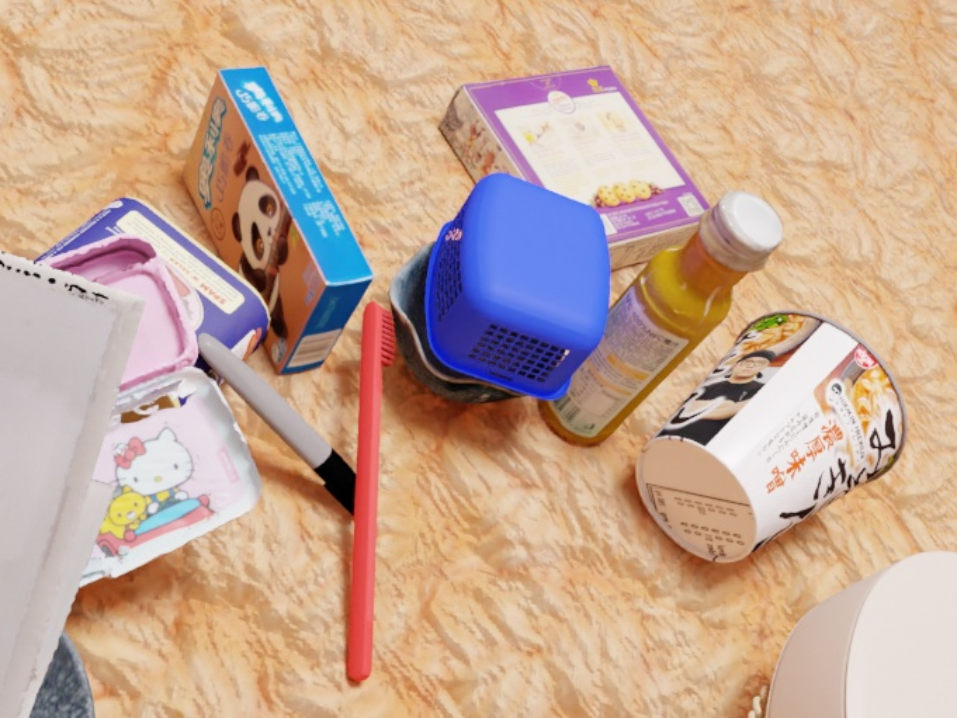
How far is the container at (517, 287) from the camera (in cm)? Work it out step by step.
Edges: (517, 178), (517, 393)
Real span: about 12.0 cm
Apparent span = 393 - 178 = 215 px
Focal length: about 1290 px
Depth = focal length * real span / apparent span = 1290 * 12.0 / 215 = 72.0 cm
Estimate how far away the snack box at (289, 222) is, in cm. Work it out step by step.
Edges: (212, 86), (336, 342)
Real span: about 16.0 cm
Apparent span = sqrt((336 - 212)^2 + (342 - 86)^2) = 284 px
Depth = focal length * real span / apparent span = 1290 * 16.0 / 284 = 72.7 cm
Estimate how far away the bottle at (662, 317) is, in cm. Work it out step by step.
Edges: (767, 205), (552, 430)
Real span: about 17.6 cm
Apparent span = sqrt((767 - 552)^2 + (430 - 205)^2) = 311 px
Depth = focal length * real span / apparent span = 1290 * 17.6 / 311 = 73.0 cm
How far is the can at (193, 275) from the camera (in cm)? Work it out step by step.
Edges: (57, 241), (265, 340)
Real span: about 12.1 cm
Apparent span = sqrt((265 - 57)^2 + (340 - 241)^2) = 230 px
Depth = focal length * real span / apparent span = 1290 * 12.1 / 230 = 67.9 cm
